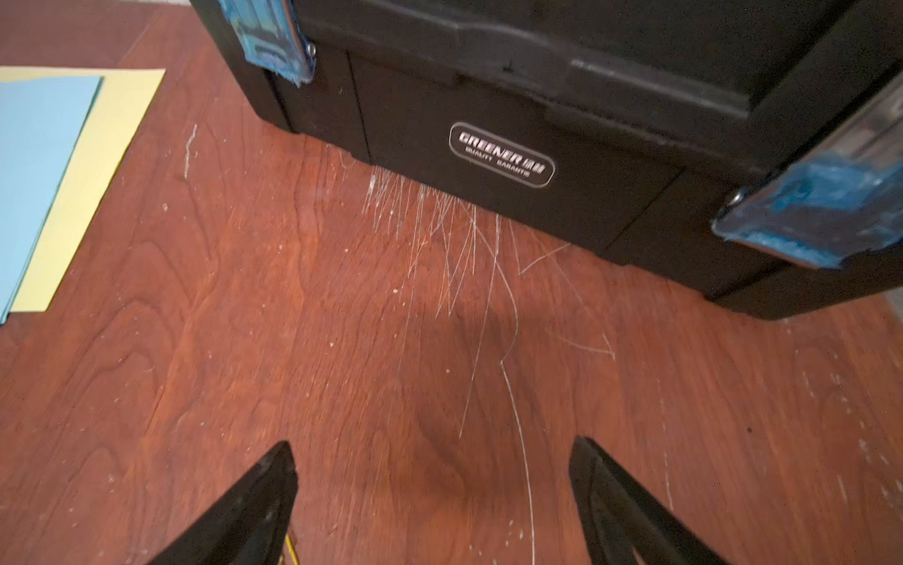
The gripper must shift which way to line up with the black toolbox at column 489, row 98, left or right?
Right
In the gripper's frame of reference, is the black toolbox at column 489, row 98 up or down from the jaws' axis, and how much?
Up: 3.6 inches
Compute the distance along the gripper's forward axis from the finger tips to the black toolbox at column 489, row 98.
3.8 inches
